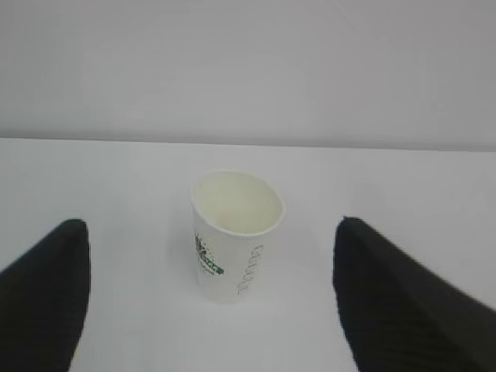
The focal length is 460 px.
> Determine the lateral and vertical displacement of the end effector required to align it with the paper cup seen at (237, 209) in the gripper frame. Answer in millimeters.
The gripper should go 31mm right and 177mm down.
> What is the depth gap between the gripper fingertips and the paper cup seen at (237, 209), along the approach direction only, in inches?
12.6in forward.
